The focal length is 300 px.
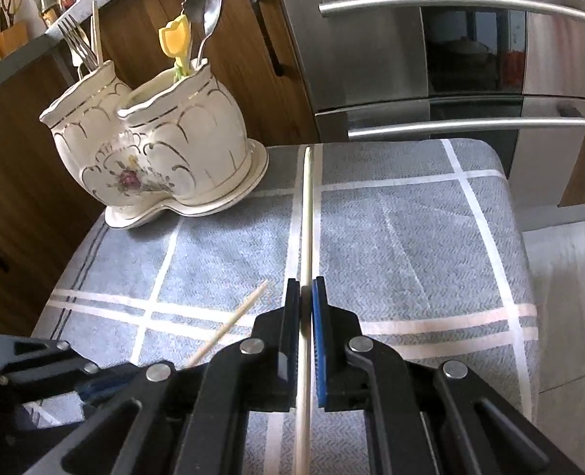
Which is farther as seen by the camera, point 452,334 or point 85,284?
point 85,284

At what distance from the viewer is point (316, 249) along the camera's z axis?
0.205m

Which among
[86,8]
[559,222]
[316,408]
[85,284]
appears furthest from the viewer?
[559,222]

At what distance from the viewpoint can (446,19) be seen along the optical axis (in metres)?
0.315

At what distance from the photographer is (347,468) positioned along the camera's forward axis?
113 millimetres

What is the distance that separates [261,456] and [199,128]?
0.206m

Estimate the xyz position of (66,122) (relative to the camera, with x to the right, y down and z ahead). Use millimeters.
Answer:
(-181, -87, 173)

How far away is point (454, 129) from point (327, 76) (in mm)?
227

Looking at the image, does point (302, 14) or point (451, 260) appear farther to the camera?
point (302, 14)

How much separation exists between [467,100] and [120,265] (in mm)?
565

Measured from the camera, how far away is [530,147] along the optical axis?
1.449 feet

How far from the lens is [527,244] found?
64.1 centimetres

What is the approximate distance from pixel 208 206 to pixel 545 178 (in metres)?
0.702

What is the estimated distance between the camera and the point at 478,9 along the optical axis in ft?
0.933

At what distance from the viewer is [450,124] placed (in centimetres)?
41.1

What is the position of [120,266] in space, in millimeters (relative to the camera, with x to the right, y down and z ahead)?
(-166, 30, 254)

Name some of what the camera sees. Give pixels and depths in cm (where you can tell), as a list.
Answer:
- pale chopstick [307,208]
- tan chopstick [237,314]: 18.1 cm
- oven [451,33]: 33.1 cm
- utensil holder [156,150]: 18.6 cm
- cloth-covered worktop [428,227]: 18.8 cm

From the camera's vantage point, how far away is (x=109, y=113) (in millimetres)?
189
